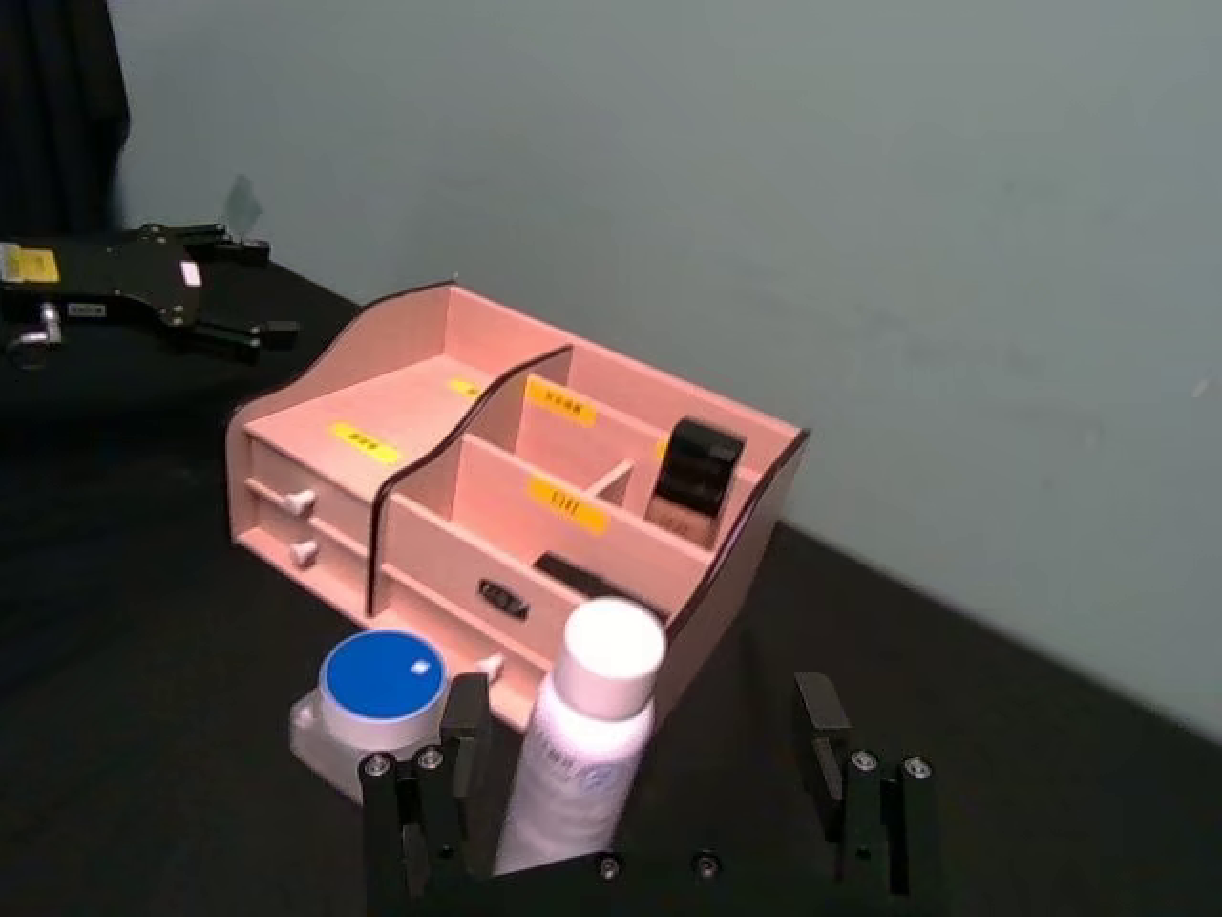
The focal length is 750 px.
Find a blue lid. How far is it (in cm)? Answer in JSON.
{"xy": [384, 673], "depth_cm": 33.2}
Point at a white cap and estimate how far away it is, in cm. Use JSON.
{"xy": [613, 654], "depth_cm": 25.1}
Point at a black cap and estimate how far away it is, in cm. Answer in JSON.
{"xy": [701, 453], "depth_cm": 38.5}
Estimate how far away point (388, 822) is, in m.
0.125
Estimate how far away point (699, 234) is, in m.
0.597
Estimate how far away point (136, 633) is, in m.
0.388
